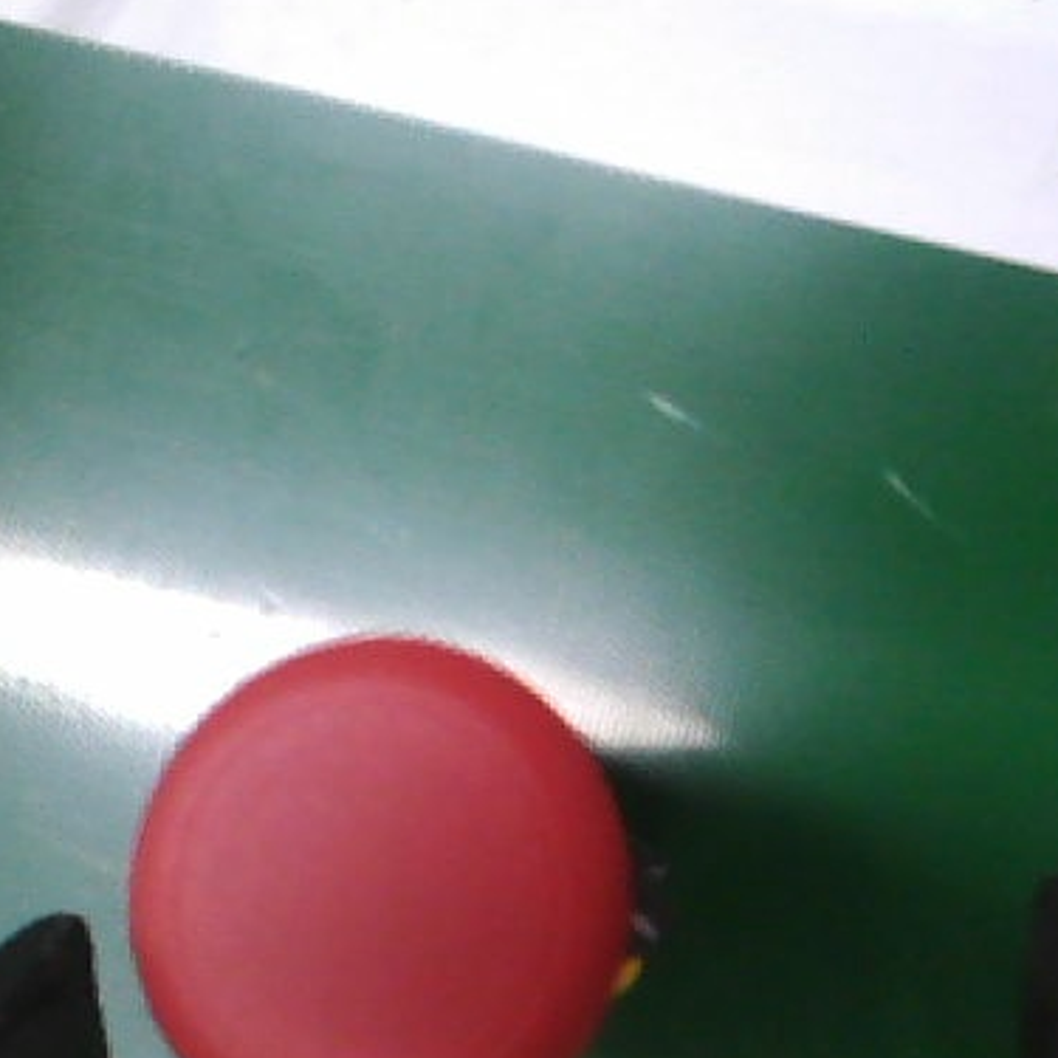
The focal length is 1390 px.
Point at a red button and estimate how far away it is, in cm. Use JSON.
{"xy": [379, 864], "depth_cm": 9.3}
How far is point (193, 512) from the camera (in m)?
0.185
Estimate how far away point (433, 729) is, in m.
0.094
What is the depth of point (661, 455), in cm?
18.2
